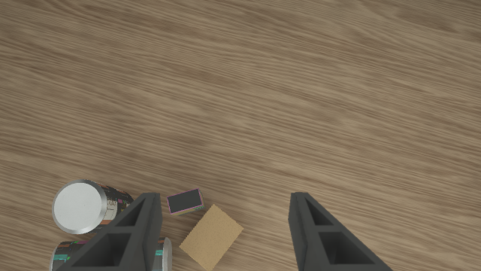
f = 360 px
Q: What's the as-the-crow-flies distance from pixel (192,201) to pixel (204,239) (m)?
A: about 0.081 m
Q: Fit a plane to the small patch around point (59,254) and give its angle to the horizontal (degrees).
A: about 31 deg
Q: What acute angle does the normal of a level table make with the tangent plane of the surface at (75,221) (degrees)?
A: about 90 deg
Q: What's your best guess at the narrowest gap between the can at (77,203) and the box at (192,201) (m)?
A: about 0.052 m
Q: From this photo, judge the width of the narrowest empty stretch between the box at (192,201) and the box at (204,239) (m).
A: about 0.004 m
